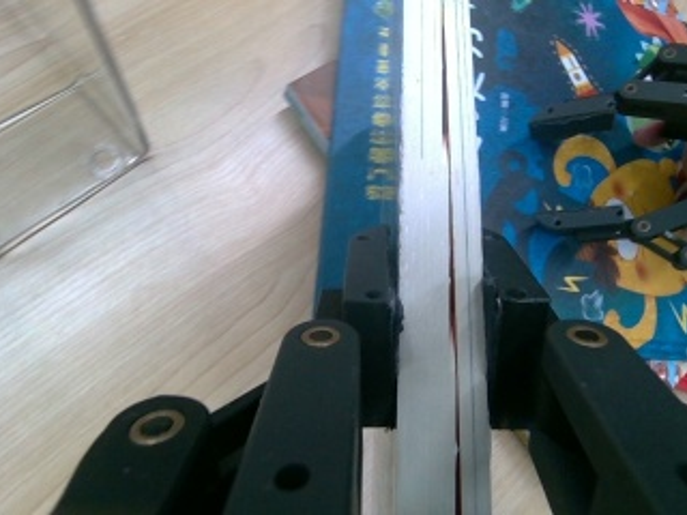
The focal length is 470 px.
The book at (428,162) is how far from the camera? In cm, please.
9.6
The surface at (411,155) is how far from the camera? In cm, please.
9.6
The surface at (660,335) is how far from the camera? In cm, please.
24.7
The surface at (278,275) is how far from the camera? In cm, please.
23.4
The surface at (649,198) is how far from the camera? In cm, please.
25.8
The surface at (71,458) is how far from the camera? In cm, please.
20.4
